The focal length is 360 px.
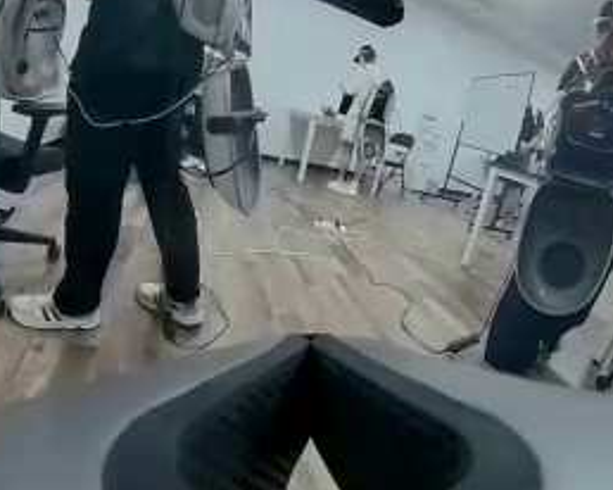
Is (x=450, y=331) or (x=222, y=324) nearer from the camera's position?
(x=222, y=324)

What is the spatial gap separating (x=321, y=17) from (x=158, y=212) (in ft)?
13.515

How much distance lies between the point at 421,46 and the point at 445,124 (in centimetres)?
120.8

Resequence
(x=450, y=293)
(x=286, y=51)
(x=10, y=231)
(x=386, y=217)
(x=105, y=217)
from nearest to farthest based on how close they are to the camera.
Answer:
1. (x=105, y=217)
2. (x=10, y=231)
3. (x=450, y=293)
4. (x=386, y=217)
5. (x=286, y=51)

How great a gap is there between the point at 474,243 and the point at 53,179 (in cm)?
296.2

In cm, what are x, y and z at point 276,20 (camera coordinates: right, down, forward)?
(-38.4, -280.6, 390.2)

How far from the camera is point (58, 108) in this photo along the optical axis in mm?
918

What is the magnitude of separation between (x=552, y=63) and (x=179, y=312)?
6.466m

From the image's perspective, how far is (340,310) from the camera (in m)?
1.611

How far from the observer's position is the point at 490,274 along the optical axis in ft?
8.101

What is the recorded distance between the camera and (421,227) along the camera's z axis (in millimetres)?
3325

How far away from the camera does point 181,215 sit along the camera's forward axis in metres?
1.087

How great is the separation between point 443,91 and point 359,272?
3.908m

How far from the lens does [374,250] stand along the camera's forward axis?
2422 millimetres

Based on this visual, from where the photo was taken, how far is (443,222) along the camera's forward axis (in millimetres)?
3740

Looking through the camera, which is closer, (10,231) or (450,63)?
(10,231)

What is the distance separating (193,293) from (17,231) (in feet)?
2.420

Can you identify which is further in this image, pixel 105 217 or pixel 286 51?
pixel 286 51

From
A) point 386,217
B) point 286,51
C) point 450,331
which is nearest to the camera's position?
point 450,331

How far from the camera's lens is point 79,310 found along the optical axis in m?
1.028

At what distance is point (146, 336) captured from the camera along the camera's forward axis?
113.0 centimetres

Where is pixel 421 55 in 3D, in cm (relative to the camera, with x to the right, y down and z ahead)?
(165.5, -260.8, 441.8)

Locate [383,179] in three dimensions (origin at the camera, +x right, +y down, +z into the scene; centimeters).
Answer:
(103.5, -85.2, 465.1)
